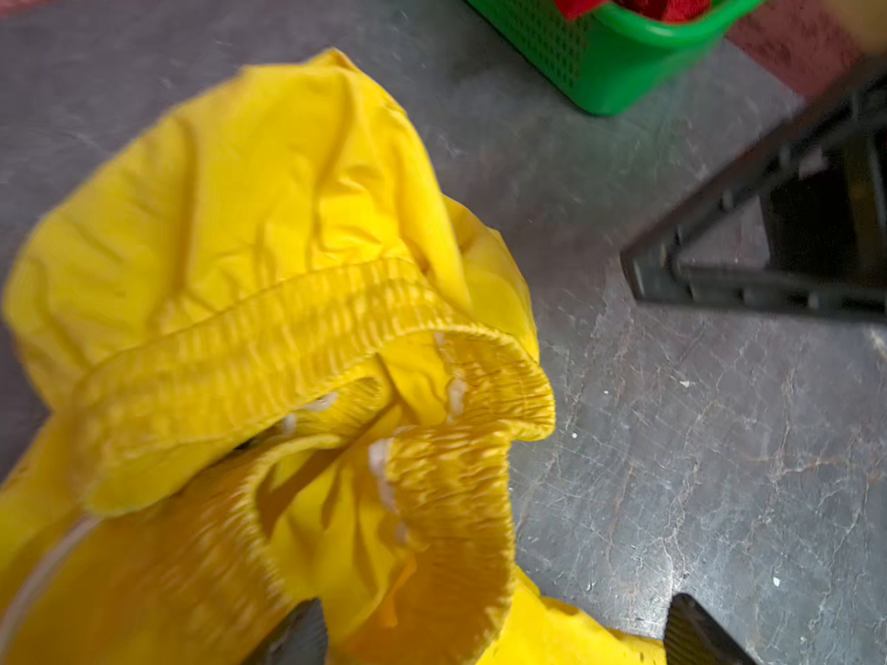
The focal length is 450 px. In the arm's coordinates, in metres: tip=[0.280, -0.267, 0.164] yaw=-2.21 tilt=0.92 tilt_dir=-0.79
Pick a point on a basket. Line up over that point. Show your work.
Basket: pixel (604, 55)
Where the gripper would land: (455, 613)
Offset right in the image ≈ 0.110 m
Offset up in the image ≈ 0.355 m
Image right, in the arm's axes = (cos(yaw), sin(yaw)) = (cos(-2.21), sin(-2.21)) = (-0.597, -0.803)
Image up, in the arm's axes = (-sin(yaw), cos(yaw)) = (0.803, -0.597)
Move = offset right × image right + offset up × image up = 0.110 × (-0.597, -0.803) + 0.355 × (0.803, -0.597) = (0.219, -0.300) m
New position = tip + move = (0.280, -0.267) + (0.219, -0.300) = (0.499, -0.567) m
Length of the move = √(0.219² + (-0.300)²) = 0.371 m
Lined up before the move (within 0.02 m)? 0.371 ≥ 0.02, so no
